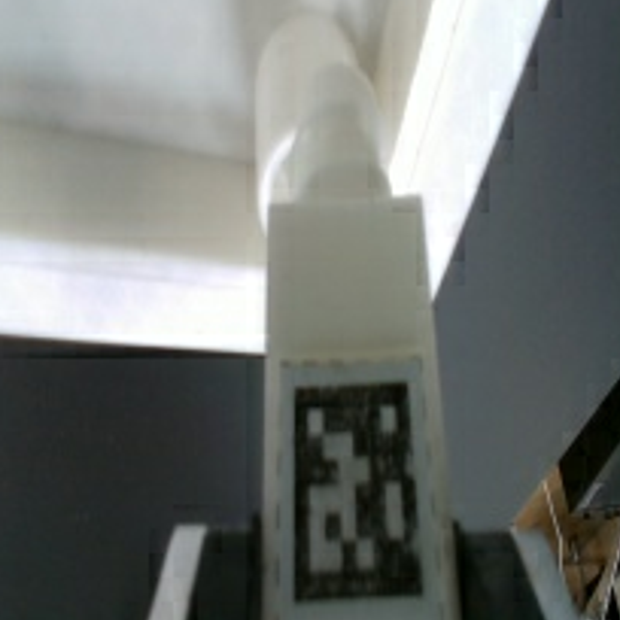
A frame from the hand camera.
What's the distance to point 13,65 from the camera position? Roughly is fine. About 5 inches
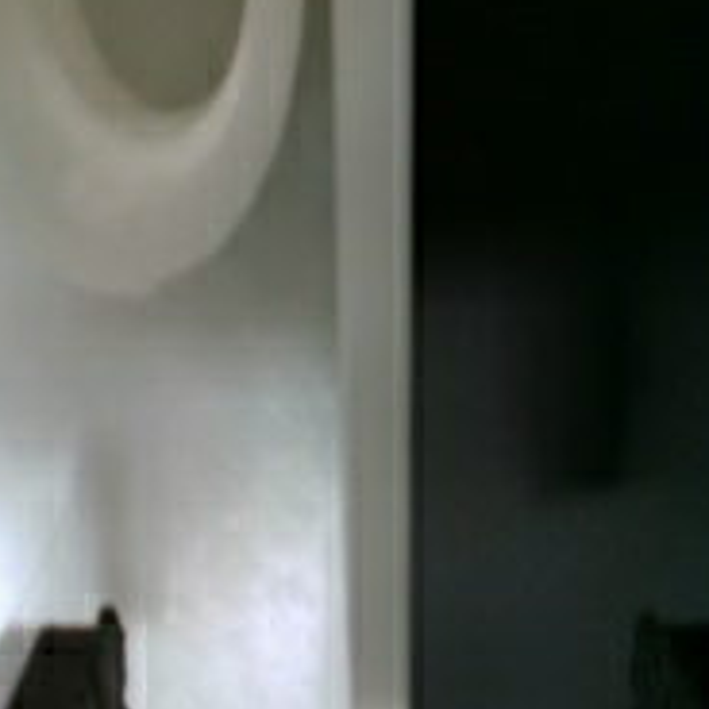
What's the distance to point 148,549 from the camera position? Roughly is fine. About 4 inches
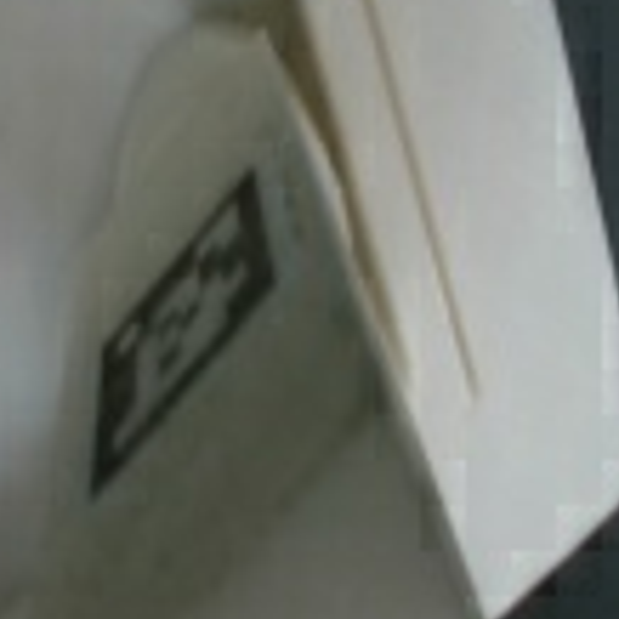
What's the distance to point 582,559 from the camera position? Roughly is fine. About 7 inches
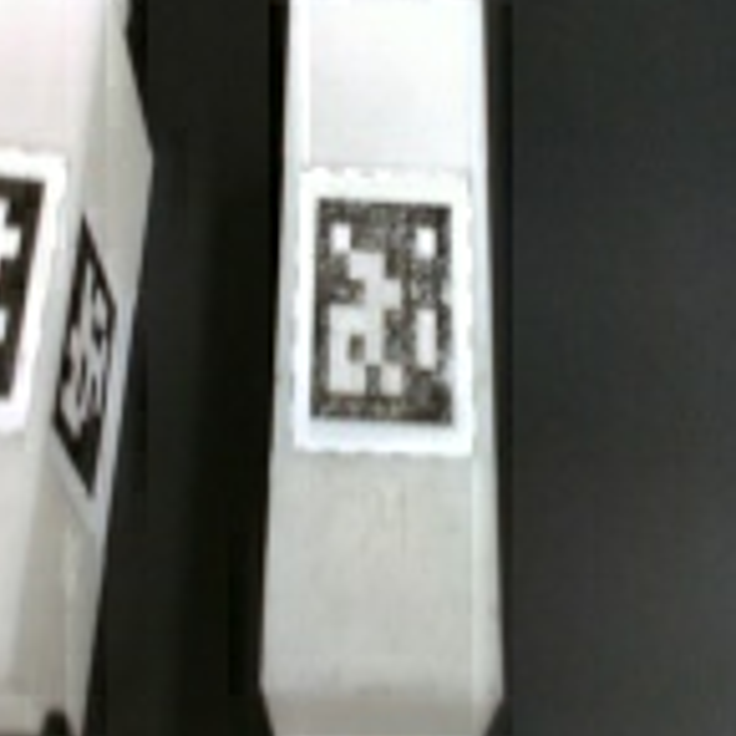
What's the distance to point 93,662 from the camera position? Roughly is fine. About 5 inches
